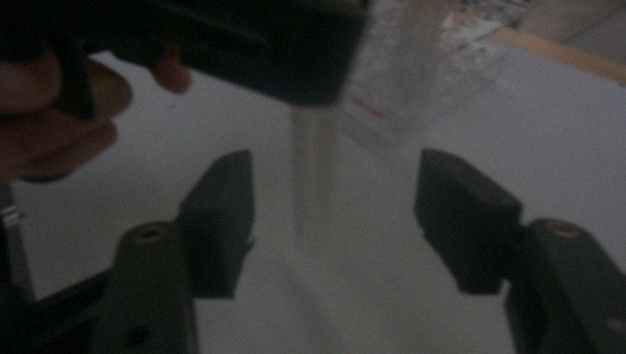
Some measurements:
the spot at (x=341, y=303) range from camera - 17.4 centimetres.
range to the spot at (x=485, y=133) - 26.8 centimetres.
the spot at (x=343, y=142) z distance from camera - 26.1 centimetres.
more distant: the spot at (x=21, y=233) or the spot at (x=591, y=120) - The spot at (x=591, y=120).
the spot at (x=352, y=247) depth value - 19.7 centimetres.
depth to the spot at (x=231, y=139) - 26.5 centimetres.
